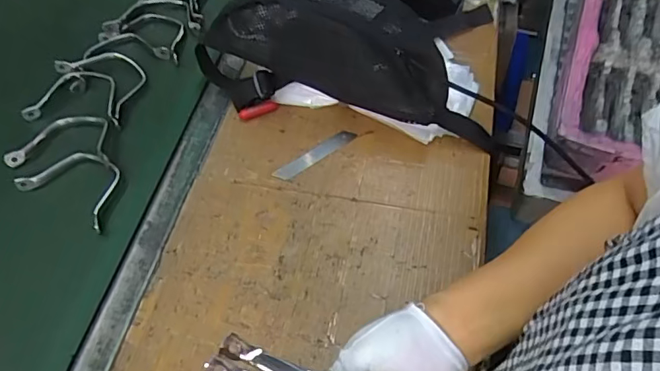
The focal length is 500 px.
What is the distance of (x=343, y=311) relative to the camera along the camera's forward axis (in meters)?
0.464

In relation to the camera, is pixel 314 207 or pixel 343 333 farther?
pixel 314 207

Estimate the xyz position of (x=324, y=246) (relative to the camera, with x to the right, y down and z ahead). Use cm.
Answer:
(-0.5, 6.2, 50.3)

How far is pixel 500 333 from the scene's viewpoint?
375 millimetres

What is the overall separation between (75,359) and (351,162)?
331 millimetres

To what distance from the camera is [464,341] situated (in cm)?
37.1

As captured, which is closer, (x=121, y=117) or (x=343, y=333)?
(x=343, y=333)

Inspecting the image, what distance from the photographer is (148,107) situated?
632 mm

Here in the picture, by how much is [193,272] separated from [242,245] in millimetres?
55

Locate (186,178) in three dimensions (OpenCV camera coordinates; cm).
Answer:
(-16.1, -0.8, 56.0)

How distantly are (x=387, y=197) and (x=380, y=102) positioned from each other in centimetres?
11.0

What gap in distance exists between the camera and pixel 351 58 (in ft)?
1.752

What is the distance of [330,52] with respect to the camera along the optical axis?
1.768 feet

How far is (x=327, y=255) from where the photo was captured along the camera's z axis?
49.8 cm

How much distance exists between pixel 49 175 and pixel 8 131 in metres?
0.104

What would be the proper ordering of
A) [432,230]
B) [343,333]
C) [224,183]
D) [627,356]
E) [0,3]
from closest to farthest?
[627,356]
[343,333]
[432,230]
[224,183]
[0,3]

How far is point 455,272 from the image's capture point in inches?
18.78

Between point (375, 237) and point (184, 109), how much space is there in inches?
11.95

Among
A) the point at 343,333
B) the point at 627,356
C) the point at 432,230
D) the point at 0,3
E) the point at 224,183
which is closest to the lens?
the point at 627,356

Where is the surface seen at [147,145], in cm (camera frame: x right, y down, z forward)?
(-22.0, -4.8, 60.4)

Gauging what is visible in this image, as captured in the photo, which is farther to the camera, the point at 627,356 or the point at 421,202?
the point at 421,202

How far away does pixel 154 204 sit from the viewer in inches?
21.28

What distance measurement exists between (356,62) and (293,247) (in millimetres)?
207
